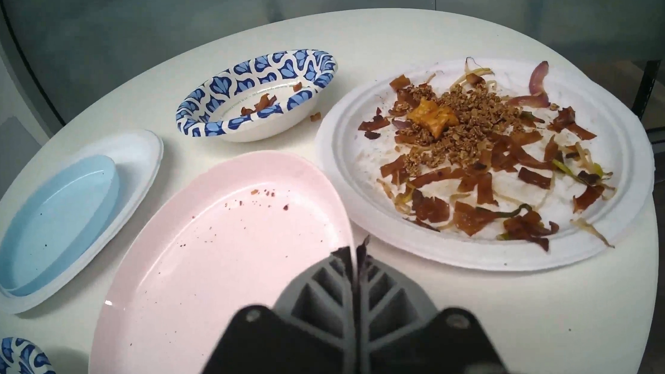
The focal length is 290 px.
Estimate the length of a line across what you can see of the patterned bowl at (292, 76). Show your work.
Physical size ≈ 16.2 cm
Edges: (176, 125), (334, 73)
Apparent size = √((334 − 176)² + (125 − 73)²) = 166 px
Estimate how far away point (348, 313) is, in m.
0.08
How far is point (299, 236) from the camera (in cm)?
17.1
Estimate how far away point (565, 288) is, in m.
0.14
